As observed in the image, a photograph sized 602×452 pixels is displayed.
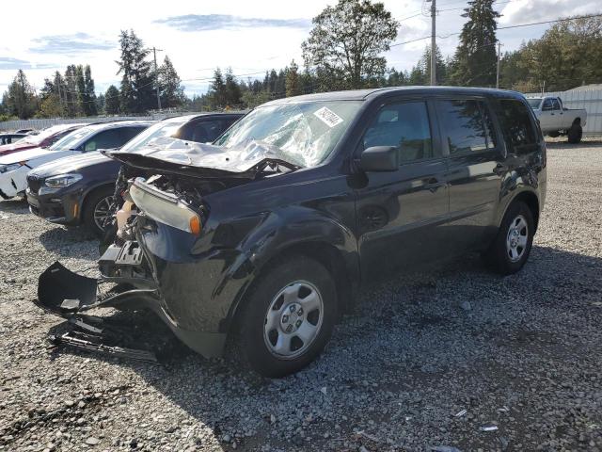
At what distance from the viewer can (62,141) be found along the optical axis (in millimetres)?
10656

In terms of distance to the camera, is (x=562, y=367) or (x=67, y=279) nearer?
(x=562, y=367)

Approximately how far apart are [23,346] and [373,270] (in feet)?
9.25

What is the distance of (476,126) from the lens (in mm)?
4508

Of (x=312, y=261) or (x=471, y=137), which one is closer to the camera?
(x=312, y=261)

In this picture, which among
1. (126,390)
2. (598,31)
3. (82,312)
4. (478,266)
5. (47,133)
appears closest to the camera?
(126,390)

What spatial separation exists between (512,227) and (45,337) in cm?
455

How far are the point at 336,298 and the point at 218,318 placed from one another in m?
0.91

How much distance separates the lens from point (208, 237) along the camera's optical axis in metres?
2.75

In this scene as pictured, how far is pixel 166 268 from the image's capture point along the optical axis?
278 centimetres

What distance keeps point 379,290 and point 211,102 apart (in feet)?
253

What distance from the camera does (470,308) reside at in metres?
4.27

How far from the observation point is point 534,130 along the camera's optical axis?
5.24 metres

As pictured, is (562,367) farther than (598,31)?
No

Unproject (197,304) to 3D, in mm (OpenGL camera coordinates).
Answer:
(-613, -463, -2797)

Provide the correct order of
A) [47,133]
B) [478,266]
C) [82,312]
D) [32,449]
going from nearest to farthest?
1. [32,449]
2. [82,312]
3. [478,266]
4. [47,133]

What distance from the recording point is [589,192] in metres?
9.59

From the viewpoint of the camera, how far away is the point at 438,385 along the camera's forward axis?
311 centimetres

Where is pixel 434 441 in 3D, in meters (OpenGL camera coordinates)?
(0.73, -1.17, -2.59)

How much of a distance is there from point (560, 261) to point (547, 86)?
62.0 meters

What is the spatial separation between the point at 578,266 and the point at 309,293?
3661mm

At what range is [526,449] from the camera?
251 cm

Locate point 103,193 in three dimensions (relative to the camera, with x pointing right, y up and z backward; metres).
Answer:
(-2.86, 0.47, -6.88)
